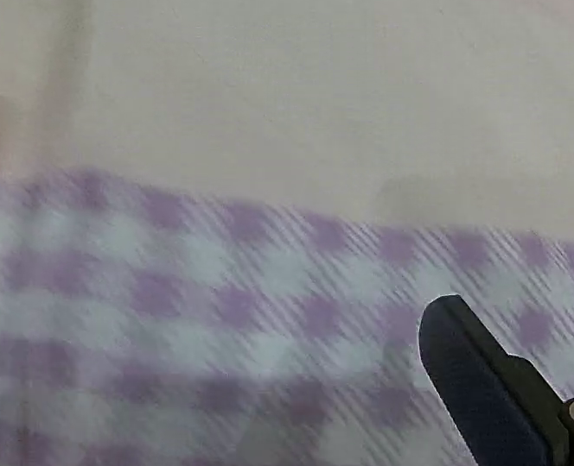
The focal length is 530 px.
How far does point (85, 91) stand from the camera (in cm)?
16.6

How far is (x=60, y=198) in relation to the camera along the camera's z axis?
0.155m

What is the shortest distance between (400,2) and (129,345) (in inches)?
6.99

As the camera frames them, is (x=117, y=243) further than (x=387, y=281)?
No

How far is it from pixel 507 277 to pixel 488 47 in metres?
0.104

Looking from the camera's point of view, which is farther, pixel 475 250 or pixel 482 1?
pixel 482 1

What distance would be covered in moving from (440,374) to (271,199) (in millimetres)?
88

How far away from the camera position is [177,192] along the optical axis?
170 mm

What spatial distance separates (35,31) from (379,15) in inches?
5.69

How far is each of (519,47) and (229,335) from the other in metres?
0.179

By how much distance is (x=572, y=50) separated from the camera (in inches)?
8.90

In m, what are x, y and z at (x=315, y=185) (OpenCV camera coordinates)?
(0.010, -0.016, 0.182)

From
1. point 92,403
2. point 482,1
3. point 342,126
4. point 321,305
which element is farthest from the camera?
point 482,1

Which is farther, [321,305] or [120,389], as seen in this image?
[321,305]

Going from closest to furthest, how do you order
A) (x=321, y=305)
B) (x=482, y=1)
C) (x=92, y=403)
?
(x=92, y=403) < (x=321, y=305) < (x=482, y=1)

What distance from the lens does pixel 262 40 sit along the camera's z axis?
0.197 meters

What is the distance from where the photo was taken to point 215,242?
0.167 metres

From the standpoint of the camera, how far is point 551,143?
8.08 inches

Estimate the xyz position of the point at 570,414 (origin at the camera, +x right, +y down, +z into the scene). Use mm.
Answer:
(47, 31, 76)

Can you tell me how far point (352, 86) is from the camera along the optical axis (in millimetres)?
197

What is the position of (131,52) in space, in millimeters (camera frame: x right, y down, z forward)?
(-57, -67, 183)

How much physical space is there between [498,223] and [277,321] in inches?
3.56

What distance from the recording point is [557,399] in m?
0.079
